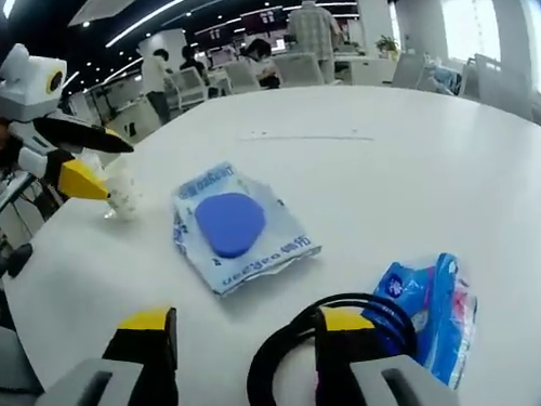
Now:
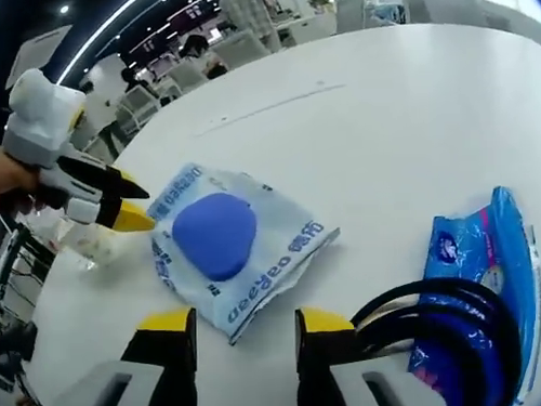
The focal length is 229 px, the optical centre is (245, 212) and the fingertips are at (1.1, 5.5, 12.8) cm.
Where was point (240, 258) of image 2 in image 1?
[244, 246]
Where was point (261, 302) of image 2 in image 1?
[250, 277]
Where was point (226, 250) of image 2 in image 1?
[234, 237]
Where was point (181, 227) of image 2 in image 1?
[203, 209]
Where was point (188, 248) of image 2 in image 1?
[205, 227]
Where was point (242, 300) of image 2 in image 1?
[236, 273]
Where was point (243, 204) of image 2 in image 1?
[259, 208]
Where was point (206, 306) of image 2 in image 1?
[207, 272]
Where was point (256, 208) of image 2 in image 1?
[267, 215]
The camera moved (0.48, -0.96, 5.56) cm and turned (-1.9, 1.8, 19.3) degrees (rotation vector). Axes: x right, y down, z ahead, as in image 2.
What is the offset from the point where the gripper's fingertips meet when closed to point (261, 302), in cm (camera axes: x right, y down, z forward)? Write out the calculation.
Match in image 1: (250, 277)
Lens distortion: small
Corrected for the turn = (250, 277) rotated by (1.9, -1.8, -19.3) degrees = (263, 265)
Shift in y = 265 − 302 = -37 px
Pixels from centre = 265 − 212 = 53 px
Depth = (focal length × move down − pixels from centre × move ahead) / shift = (229 × (-0.96) − 53 × 5.56) / (-37) = (-219.84 − 294.68) / (-37) = -514.52 / (-37) = 13.9 cm
Right of the camera ≈ 1.0 cm
Down from the camera ≈ 5.8 cm
From the fingertips = (right, down, depth) − fingertips = (1.0, 5.8, 13.9) − (1.1, 5.5, 12.8) = (-0.1, 0.3, 1.1) cm
If I closed now, would that point be between the fingertips? maybe
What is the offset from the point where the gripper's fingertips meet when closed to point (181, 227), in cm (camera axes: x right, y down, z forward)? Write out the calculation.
Match in image 1: (203, 209)
Lens distortion: too large to triangulate
Estimated depth ≈ 22.9 cm
Right of the camera ≈ -6.6 cm
Down from the camera ≈ 1.6 cm
From the fingertips = (right, down, depth) − fingertips = (-6.6, 1.6, 22.9) − (1.1, 5.5, 12.8) = (-7.7, -3.9, 10.1) cm
If I closed now, would that point be between the fingertips? no
